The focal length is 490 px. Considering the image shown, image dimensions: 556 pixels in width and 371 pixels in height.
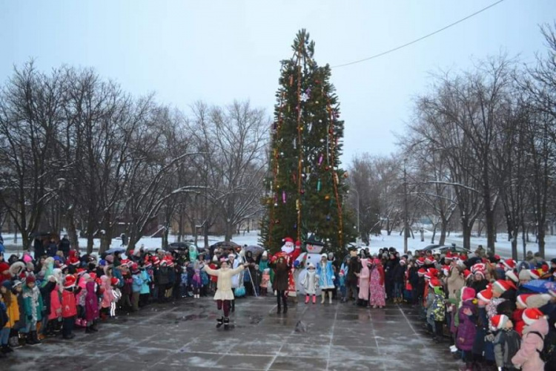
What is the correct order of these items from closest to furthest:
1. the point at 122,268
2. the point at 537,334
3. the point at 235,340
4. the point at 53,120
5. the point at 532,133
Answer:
the point at 537,334 < the point at 235,340 < the point at 122,268 < the point at 532,133 < the point at 53,120

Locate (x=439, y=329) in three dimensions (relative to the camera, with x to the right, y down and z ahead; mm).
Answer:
(3521, 3118, 10609)

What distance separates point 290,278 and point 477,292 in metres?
8.49

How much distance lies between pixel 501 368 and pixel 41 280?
30.6 ft

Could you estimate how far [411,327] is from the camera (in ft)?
39.9

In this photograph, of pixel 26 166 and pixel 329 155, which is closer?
pixel 329 155

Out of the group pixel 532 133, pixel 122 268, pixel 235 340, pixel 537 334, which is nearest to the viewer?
pixel 537 334

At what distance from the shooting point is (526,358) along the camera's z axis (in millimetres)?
6035

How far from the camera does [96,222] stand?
2625 cm

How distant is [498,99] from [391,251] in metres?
15.3

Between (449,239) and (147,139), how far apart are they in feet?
158

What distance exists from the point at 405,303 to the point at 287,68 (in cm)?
1034

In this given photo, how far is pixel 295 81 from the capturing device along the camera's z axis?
20.0m

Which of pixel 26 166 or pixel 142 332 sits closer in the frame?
pixel 142 332

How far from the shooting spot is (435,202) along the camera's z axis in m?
46.2

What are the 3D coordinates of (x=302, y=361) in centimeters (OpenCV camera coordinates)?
(45, 317, 879)

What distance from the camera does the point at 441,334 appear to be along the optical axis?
417 inches

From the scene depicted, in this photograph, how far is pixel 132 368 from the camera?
8367mm

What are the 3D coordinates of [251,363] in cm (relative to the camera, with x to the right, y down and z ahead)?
(-47, 315, 863)

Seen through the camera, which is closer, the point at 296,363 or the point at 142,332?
the point at 296,363

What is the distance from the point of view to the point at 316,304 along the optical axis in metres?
16.0

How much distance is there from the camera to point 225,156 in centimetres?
4600

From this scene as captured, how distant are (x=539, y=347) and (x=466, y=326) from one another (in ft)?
6.83
